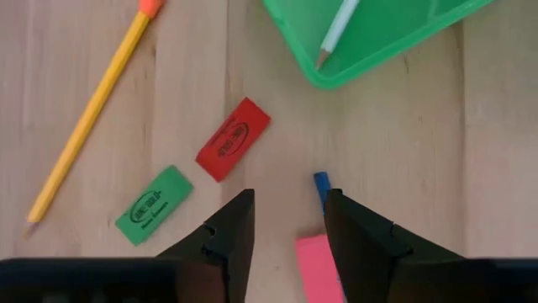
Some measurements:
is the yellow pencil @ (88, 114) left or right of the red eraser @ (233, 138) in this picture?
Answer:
left
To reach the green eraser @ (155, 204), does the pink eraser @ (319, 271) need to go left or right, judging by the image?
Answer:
left
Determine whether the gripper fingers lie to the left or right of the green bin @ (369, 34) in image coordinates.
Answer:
left
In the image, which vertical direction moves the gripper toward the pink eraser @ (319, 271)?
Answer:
down
